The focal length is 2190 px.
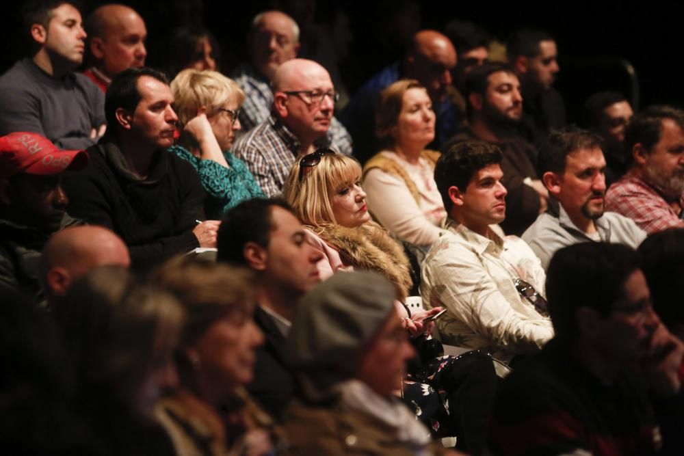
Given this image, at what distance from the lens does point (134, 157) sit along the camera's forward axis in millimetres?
8672

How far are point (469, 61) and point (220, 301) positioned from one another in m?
9.00

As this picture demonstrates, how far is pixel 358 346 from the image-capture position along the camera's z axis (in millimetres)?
5062

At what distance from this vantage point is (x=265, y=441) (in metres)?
4.96

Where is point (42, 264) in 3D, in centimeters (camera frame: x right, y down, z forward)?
(-82, 10, 600)

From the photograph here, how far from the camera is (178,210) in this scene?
8.69 metres

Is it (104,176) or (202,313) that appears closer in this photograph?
(202,313)

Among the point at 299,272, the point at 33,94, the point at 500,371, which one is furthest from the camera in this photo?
the point at 33,94

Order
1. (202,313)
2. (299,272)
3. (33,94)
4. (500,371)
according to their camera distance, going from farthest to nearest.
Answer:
(33,94), (500,371), (299,272), (202,313)

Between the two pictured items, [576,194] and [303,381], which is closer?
[303,381]

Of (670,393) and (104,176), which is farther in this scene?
(104,176)

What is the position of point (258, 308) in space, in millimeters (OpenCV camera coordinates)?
(-237, 228, 6203)

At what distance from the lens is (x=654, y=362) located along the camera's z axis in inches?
246

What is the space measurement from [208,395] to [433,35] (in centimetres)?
809

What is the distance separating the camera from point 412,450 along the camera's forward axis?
521 centimetres

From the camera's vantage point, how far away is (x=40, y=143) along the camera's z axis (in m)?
7.48

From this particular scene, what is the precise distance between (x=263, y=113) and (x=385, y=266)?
3638 mm

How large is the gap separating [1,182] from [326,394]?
8.72 feet

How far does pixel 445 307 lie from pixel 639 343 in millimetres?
2713

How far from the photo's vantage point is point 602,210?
9969 mm

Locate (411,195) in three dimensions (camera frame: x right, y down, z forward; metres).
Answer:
(0.34, -0.16, 10.73)

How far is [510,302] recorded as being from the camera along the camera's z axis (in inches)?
339

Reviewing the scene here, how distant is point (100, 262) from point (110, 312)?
49.4 inches
